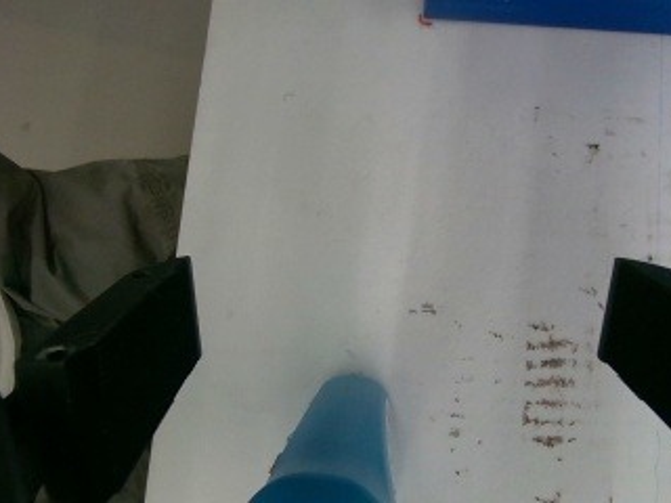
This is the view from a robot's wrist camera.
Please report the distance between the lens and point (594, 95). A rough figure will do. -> 0.28 meters
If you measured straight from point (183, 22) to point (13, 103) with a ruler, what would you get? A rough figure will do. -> 0.45 meters
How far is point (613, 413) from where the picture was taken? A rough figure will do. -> 0.26 meters
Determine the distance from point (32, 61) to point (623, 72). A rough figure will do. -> 1.26 meters
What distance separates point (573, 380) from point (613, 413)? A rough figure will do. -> 0.03 meters
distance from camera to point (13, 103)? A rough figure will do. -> 1.10 meters
